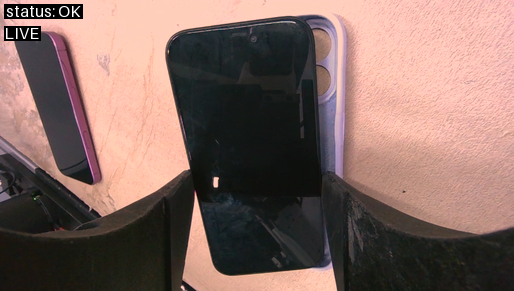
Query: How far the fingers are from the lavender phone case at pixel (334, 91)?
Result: 6.1cm
